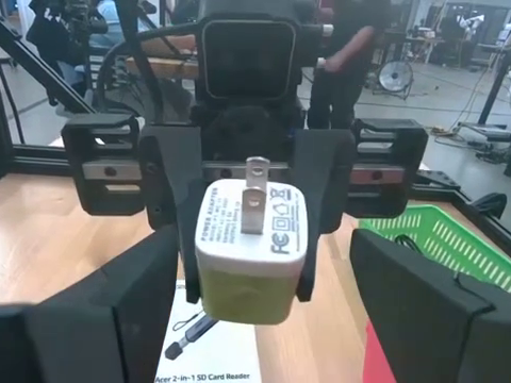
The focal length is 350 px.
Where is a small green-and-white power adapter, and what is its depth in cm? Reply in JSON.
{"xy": [250, 233], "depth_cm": 10.1}
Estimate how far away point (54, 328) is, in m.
0.04
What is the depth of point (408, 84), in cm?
437.5
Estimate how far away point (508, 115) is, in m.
3.59
